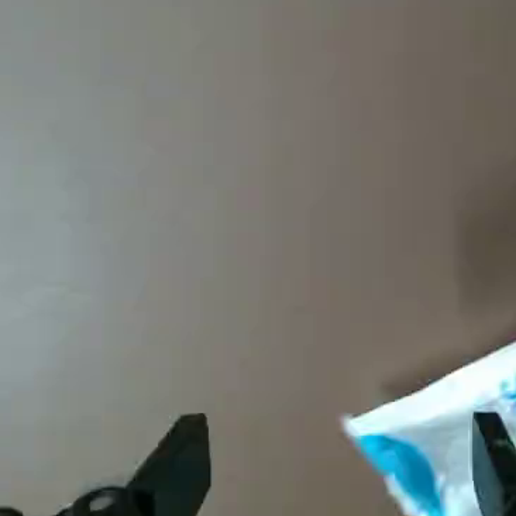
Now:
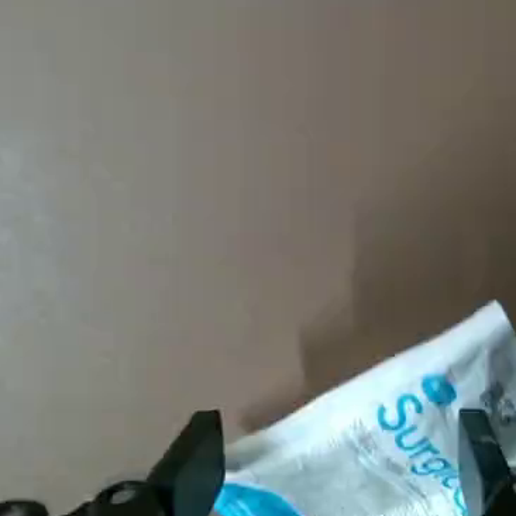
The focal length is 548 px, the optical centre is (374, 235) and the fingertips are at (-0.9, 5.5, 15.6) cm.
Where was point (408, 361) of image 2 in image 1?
out of view
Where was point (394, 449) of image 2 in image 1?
[511, 413]
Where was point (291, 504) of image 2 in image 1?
[423, 453]
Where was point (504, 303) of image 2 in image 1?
out of view
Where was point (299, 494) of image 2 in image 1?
[431, 446]
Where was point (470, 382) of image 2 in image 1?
out of view
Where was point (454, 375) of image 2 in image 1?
out of view
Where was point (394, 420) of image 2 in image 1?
[513, 390]
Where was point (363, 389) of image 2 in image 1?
[487, 367]
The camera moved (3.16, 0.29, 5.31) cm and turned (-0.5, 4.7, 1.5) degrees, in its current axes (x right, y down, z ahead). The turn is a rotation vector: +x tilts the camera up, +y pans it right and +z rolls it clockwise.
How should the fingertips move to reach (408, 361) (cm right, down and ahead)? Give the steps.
Same point in image 1: out of view, so can't triangulate
Depth ≈ 14.5 cm
Right of the camera = (x − centre x) × depth / focal length = (408 − 374) × 14.5 / 548 = 0.9 cm
Down from the camera = (y − centre y) × depth / focal length = (361 − 235) × 14.5 / 548 = 3.3 cm
From the fingertips = (right, down, depth) − fingertips = (0.9, 3.3, 14.5) − (-0.9, 5.5, 15.6) = (1.8, -2.2, -1.1) cm
Would the fingertips close on that exact spot? no
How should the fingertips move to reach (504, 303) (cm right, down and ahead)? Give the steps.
Same point in image 1: out of view, so can't triangulate
Depth ≈ 16.7 cm
Right of the camera = (x − centre x) × depth / focal length = (504 − 374) × 16.7 / 548 = 4.0 cm
Down from the camera = (y − centre y) × depth / focal length = (303 − 235) × 16.7 / 548 = 2.1 cm
From the fingertips = (right, down, depth) − fingertips = (4.0, 2.1, 16.7) − (-0.9, 5.5, 15.6) = (4.9, -3.4, 1.1) cm
Would the fingertips close on that exact spot? no
